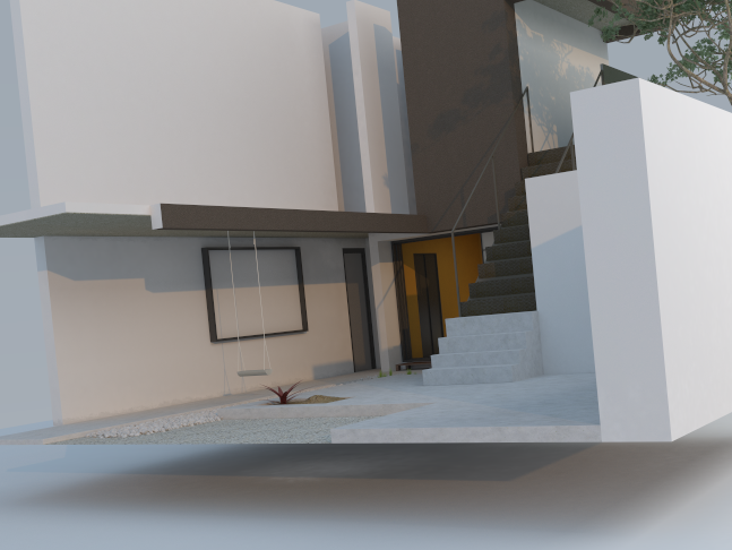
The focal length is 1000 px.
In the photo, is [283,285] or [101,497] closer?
[101,497]

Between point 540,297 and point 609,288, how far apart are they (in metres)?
4.74

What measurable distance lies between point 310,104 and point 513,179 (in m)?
3.83

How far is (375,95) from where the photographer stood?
15954 mm

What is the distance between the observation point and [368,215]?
13547 millimetres

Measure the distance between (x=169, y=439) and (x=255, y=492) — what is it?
3.33 feet

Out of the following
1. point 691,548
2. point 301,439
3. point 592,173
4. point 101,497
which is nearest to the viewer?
point 691,548

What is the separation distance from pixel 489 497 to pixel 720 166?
129 inches

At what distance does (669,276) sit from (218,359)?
8.34m

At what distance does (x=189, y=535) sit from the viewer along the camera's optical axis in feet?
26.5

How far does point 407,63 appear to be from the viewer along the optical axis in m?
14.8

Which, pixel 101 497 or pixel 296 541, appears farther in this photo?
pixel 101 497

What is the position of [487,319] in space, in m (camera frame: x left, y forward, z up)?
(-1.41, 11.52, -0.52)

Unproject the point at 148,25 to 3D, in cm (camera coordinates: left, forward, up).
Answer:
(282, 1339, 324)

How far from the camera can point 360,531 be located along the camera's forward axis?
7.56 metres

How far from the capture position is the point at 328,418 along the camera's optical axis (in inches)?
392

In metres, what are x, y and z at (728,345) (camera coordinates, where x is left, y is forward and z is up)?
(-2.77, 7.48, -0.54)

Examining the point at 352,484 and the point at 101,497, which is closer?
the point at 352,484

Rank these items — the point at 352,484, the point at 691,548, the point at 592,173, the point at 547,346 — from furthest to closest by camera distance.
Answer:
1. the point at 547,346
2. the point at 352,484
3. the point at 592,173
4. the point at 691,548

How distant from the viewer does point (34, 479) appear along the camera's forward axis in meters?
12.4

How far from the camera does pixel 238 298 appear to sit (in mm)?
14165

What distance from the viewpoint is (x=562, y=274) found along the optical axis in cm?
1111

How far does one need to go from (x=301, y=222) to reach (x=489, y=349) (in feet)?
9.43
